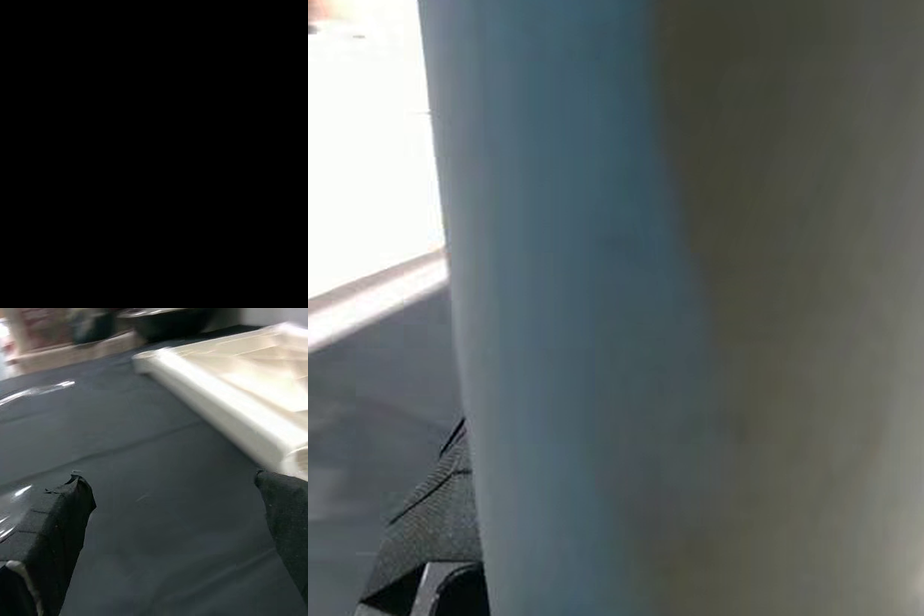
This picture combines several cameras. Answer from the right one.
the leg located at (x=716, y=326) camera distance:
5 cm
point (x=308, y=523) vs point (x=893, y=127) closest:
point (x=893, y=127)
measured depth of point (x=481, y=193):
5 cm
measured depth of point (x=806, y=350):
5 cm
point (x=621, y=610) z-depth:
6 cm
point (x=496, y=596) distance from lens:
6 cm
